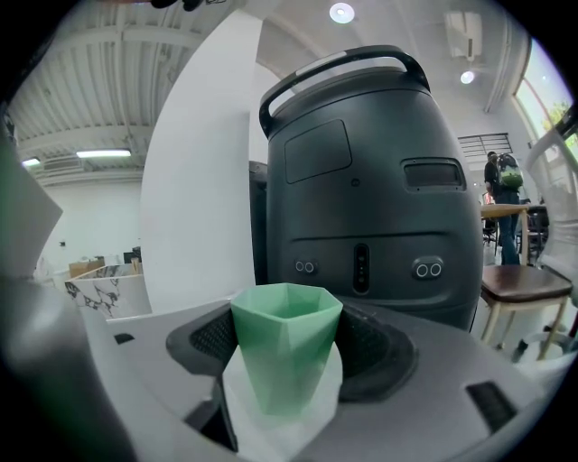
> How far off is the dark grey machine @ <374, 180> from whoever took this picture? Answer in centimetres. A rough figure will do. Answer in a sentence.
The dark grey machine @ <374, 180> sits about 21 centimeters away.
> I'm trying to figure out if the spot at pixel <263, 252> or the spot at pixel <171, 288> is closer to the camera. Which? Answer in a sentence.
The spot at pixel <171, 288> is nearer the lens.
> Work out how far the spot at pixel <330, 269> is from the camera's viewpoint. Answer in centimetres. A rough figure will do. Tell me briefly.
Roughly 26 centimeters from the viewpoint.
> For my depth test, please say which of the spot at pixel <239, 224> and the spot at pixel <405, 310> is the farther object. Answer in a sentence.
The spot at pixel <239, 224> lies farther out.
